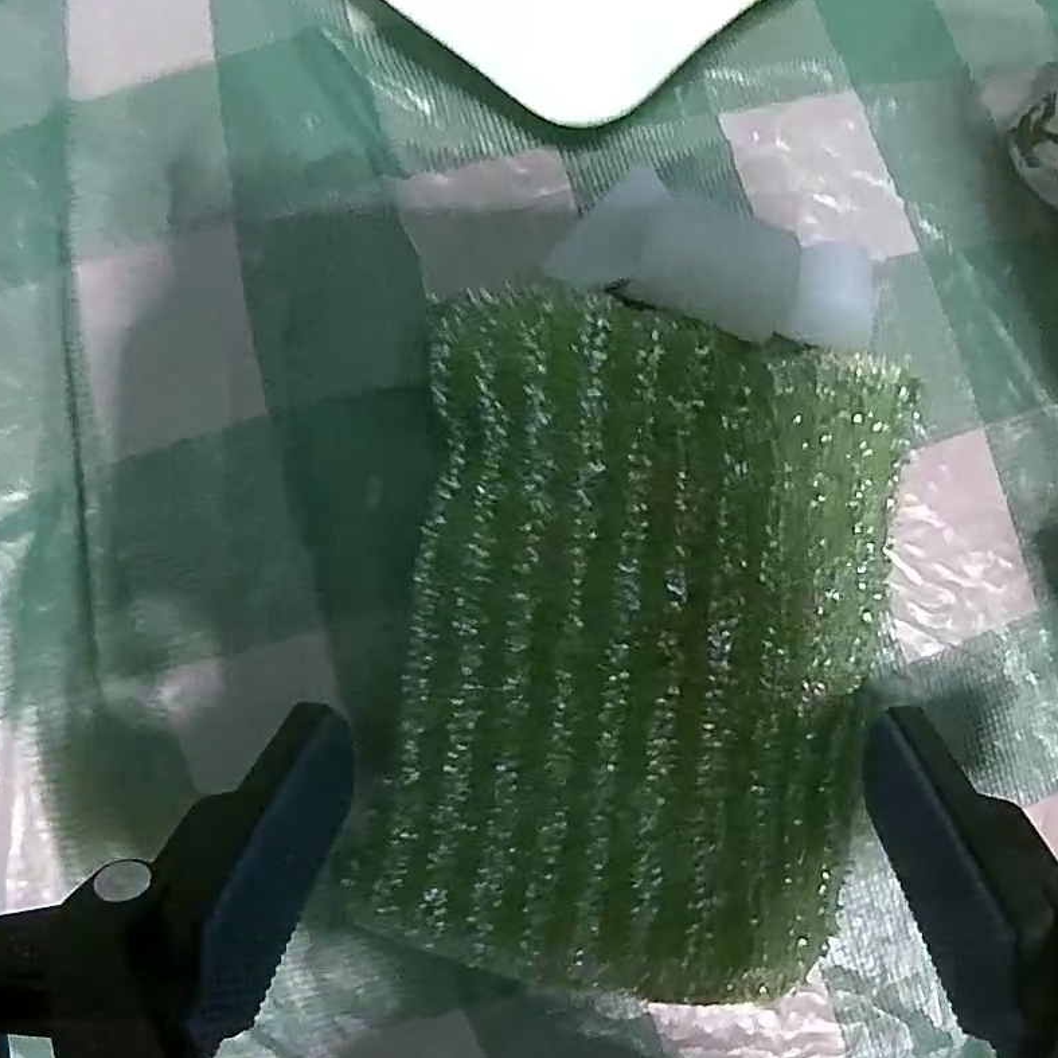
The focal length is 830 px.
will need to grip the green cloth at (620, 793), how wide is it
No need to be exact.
6 centimeters
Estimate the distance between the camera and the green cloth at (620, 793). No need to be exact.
10 centimeters
